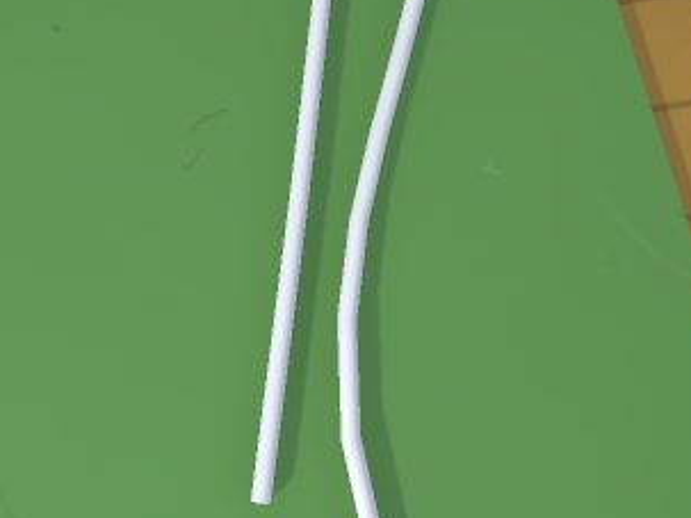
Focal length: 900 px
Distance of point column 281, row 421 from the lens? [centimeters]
17.0 centimeters.
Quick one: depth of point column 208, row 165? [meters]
0.174 meters.
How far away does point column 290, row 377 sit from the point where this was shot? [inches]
6.8 inches.
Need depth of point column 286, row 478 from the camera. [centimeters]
16.9 centimeters.
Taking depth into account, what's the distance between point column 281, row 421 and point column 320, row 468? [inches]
0.5 inches.
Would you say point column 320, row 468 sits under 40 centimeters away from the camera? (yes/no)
Yes.
